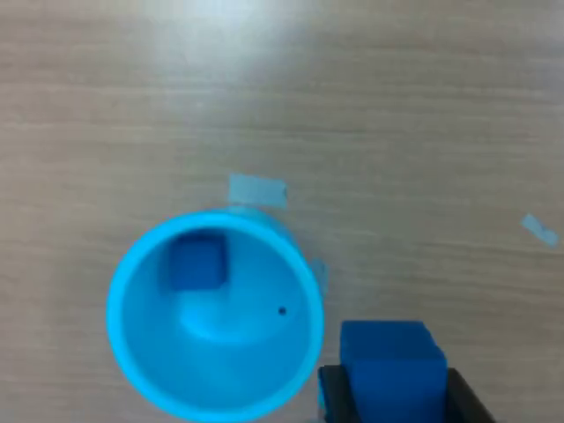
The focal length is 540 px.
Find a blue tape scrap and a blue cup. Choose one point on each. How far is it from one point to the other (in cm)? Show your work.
Blue tape scrap: at (549, 237), depth ≈ 30.4 cm
Blue cup: at (224, 352), depth ≈ 30.6 cm
Gap across the image ≈ 19.3 cm
Depth gap = 30.6 - 30.4 = 0.2 cm
Straight-line distance = sqrt(gap across the image^2 + depth gap^2) = sqrt(19.3^2 + 0.2^2) = 19.3 cm
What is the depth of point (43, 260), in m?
0.321
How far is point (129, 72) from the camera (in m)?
0.299
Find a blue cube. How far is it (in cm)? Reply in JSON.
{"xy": [392, 391], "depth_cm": 14.4}
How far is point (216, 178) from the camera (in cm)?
30.7
